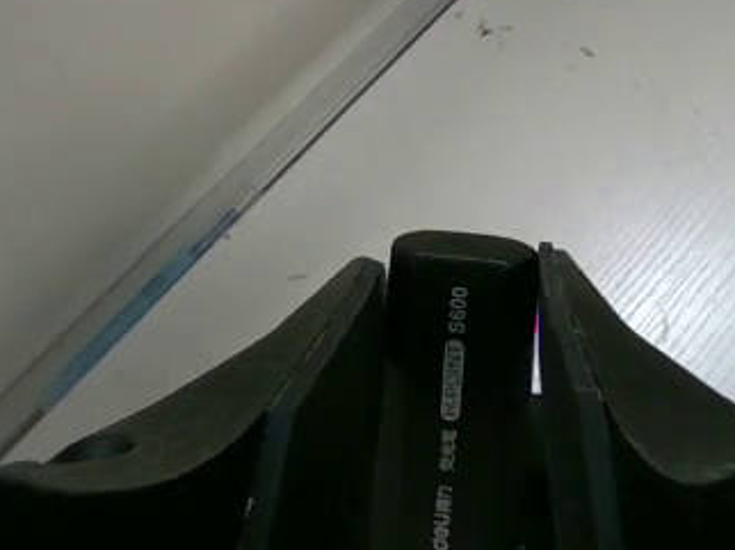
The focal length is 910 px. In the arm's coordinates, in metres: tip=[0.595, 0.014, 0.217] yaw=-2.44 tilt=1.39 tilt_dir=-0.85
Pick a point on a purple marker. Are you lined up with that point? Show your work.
Purple marker: at (459, 288)
Spot straight below the gripper: (461, 273)
Error right in the picture ≈ 0.001 m
Error up in the picture ≈ -0.006 m
Picture right, in the arm's axes = (cos(yaw), sin(yaw)) = (cos(-2.44), sin(-2.44)) = (-0.764, -0.645)
Picture up, in the arm's axes = (-sin(yaw), cos(yaw)) = (0.645, -0.764)
Move = error right * picture right + error up * picture up = 0.001 * (-0.764, -0.645) + (-0.006) * (0.645, -0.764) = (-0.005, 0.004) m
Target = tip + move = (0.595, 0.014) + (-0.005, 0.004) = (0.590, 0.018) m
Distance to move = sqrt((-0.005)^2 + 0.004^2) = 0.006 m
Lined up (within 0.02 m)? 0.006 < 0.02, so yes
